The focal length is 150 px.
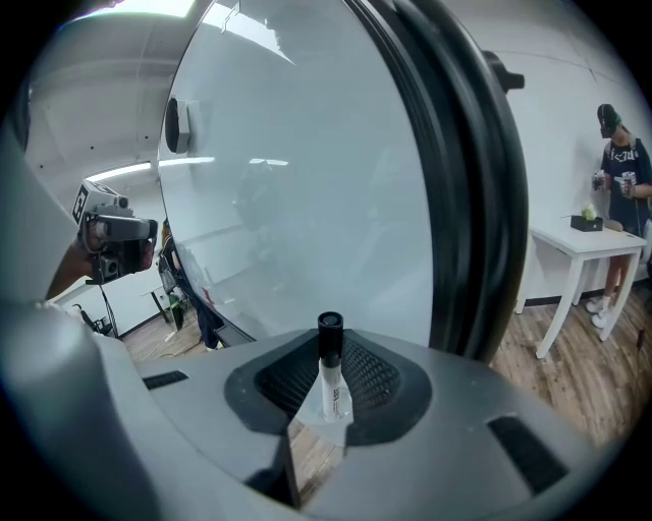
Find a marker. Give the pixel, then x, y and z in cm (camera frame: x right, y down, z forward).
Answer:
(332, 384), at (0.3, 10.7, 10.7)

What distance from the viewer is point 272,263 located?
14.7 cm

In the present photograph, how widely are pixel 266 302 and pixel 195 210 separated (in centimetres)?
24.4

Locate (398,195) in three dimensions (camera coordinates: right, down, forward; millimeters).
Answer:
(35, -30, 69)

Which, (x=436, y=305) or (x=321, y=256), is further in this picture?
(x=321, y=256)

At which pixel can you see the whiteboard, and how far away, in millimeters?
[307,205], 100 millimeters

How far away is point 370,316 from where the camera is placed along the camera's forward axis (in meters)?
0.11

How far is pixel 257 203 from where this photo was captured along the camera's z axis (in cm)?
12.8

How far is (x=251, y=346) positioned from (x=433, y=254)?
0.11 m

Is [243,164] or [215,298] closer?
[243,164]

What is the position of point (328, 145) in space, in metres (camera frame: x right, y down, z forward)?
(0.000, -0.064, 0.077)

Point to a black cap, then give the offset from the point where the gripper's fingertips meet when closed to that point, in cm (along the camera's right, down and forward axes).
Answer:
[328,334], offset (0.7, -0.1, -1.0)

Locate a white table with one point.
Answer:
(582, 244)

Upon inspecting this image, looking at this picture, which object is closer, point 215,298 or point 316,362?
point 316,362

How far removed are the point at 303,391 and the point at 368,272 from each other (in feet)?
0.29

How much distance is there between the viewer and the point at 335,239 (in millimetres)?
98

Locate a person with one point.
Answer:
(620, 174)

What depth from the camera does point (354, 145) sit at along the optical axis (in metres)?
0.07

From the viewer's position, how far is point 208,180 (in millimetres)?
171

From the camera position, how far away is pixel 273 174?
0.349 feet

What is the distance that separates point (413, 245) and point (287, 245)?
0.09m

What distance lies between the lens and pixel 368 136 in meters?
0.07
